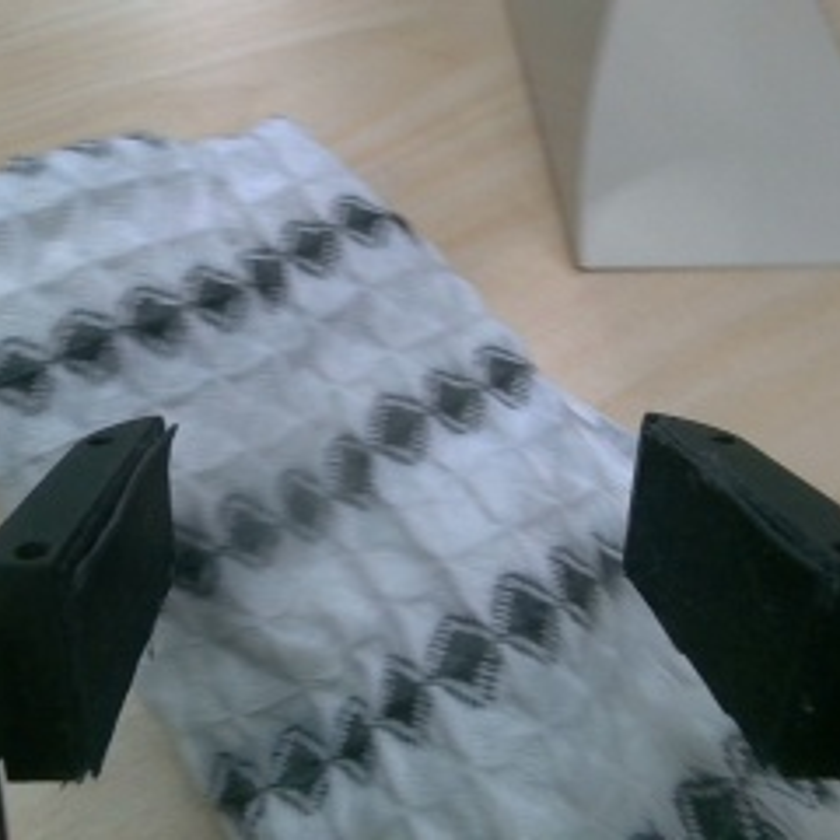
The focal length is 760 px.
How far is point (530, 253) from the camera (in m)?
0.166
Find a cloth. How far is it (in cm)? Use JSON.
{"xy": [376, 404], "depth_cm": 13.6}
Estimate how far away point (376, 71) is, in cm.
18.8
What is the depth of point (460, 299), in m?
0.149
